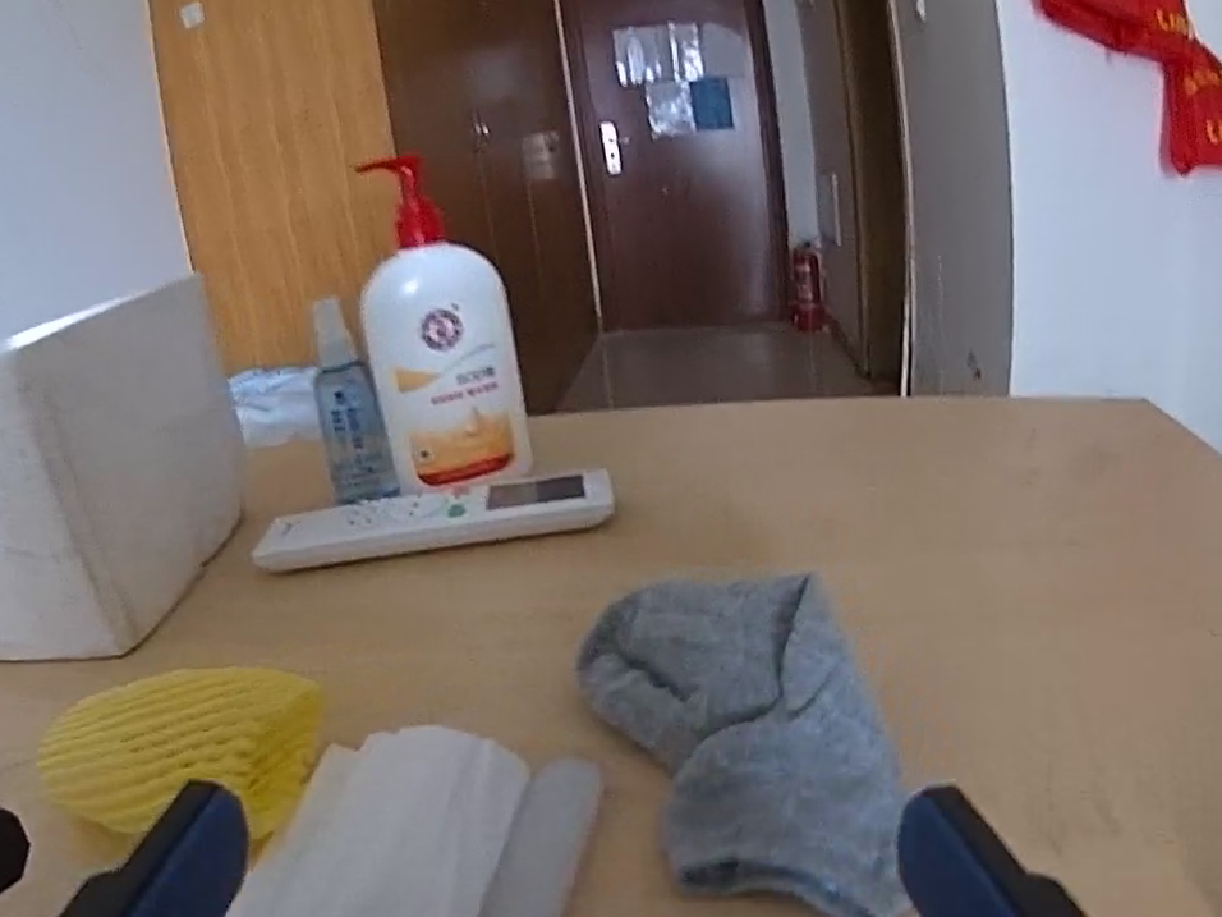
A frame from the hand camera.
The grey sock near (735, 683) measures 6 centimetres across.
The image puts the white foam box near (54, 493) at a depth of 30 centimetres.
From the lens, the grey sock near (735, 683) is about 22 centimetres away.
